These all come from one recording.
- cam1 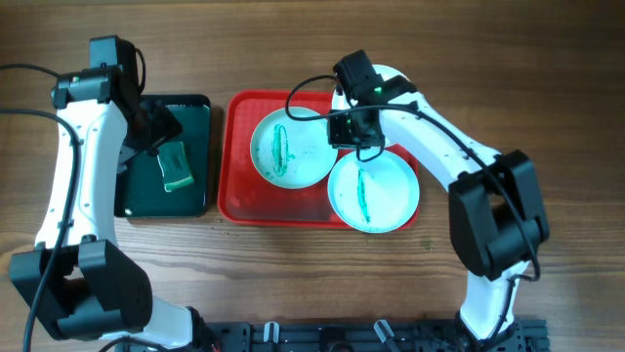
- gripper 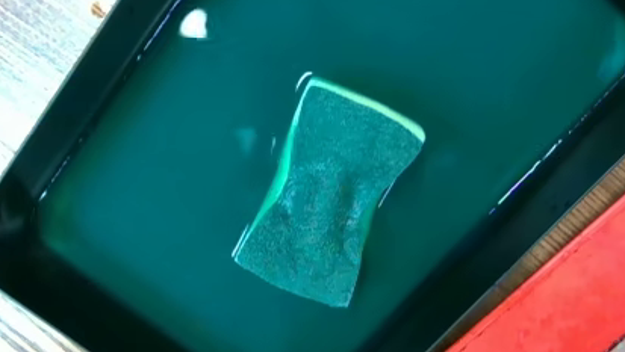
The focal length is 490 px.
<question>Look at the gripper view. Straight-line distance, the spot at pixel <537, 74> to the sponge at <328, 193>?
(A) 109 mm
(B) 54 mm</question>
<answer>A</answer>
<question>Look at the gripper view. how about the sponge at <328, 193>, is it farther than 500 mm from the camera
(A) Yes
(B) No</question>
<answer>B</answer>
